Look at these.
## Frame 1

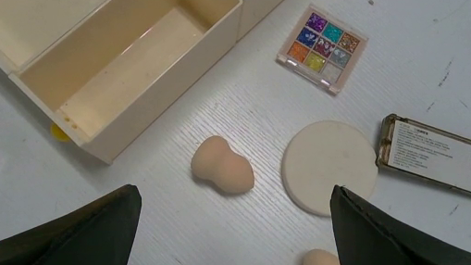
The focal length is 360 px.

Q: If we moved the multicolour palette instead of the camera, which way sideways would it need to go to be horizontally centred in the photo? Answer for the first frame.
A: left
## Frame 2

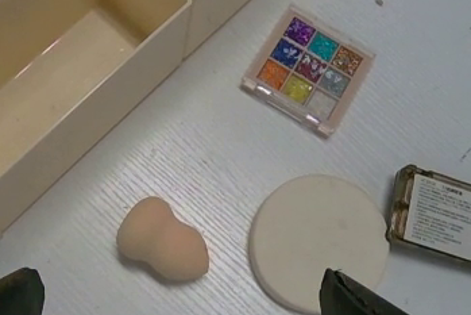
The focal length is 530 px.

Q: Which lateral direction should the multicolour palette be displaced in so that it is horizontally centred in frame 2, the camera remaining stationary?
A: left
